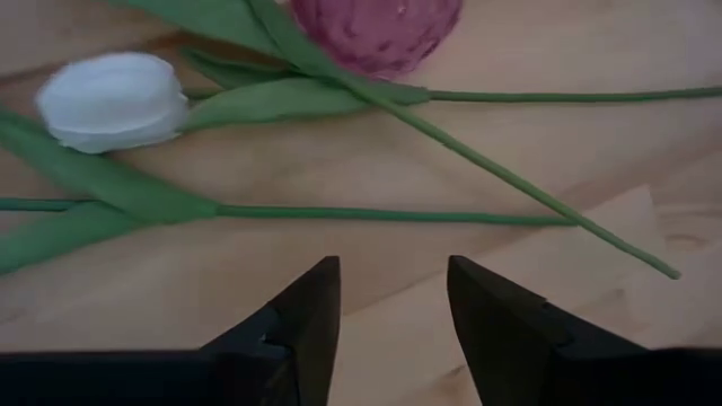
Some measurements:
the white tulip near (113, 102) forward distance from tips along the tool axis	2.9cm
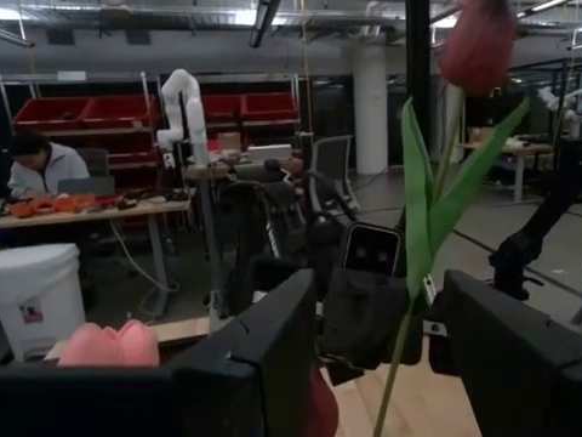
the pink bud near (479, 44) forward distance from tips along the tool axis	10.9cm
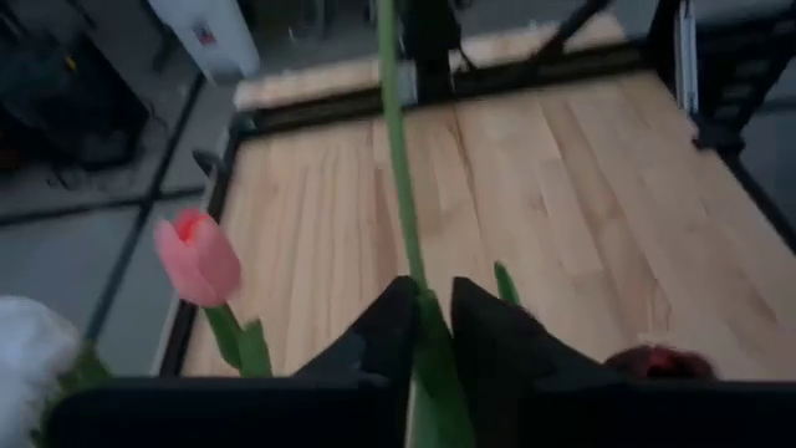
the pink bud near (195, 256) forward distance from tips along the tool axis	5.5cm
